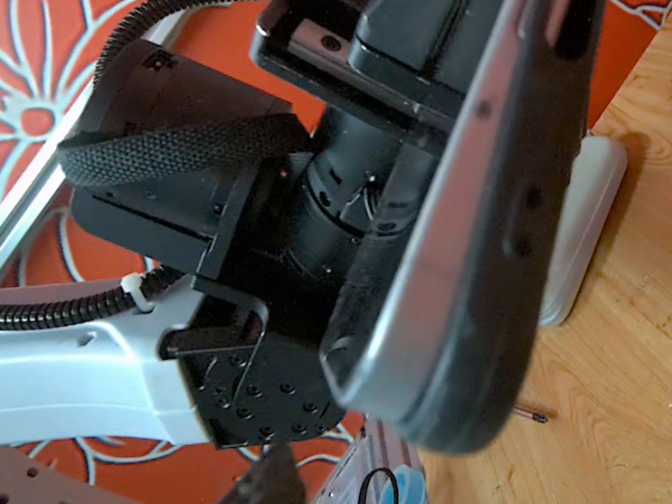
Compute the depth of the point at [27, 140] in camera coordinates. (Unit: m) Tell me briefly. In camera coordinates, the point at [27, 140] has a depth of 0.69 m.
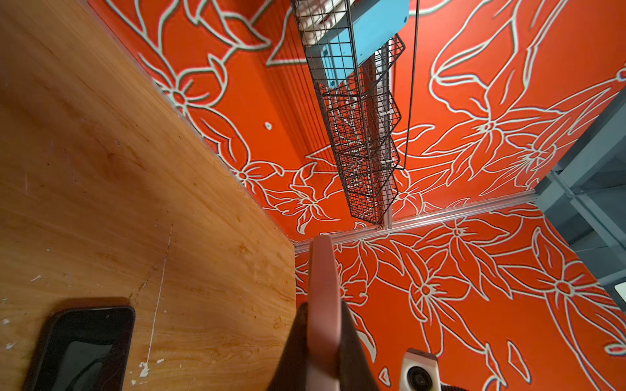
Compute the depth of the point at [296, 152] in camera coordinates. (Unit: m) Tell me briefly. In camera coordinates, the point at [296, 152] has a depth of 0.57 m.
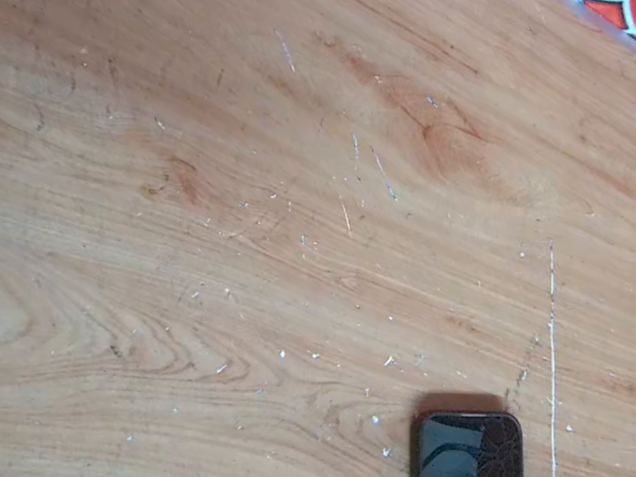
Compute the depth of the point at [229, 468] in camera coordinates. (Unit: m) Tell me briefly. In camera coordinates, the point at [229, 468] has a depth of 0.29 m.
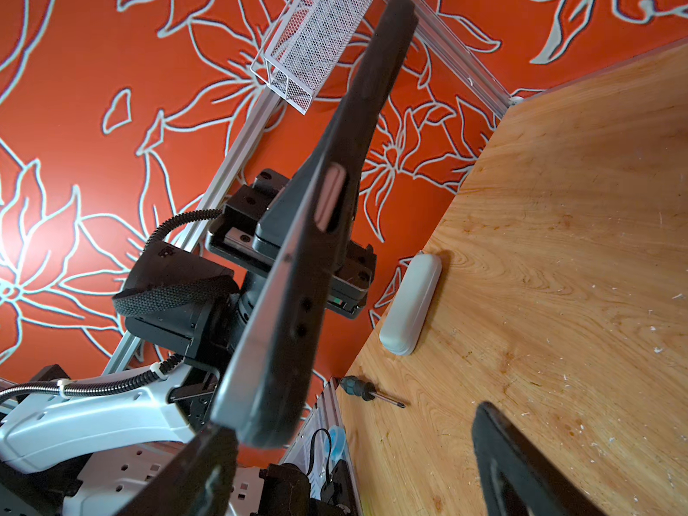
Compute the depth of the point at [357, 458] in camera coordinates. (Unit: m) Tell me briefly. In camera coordinates, the point at [357, 458] has a depth of 0.49 m.
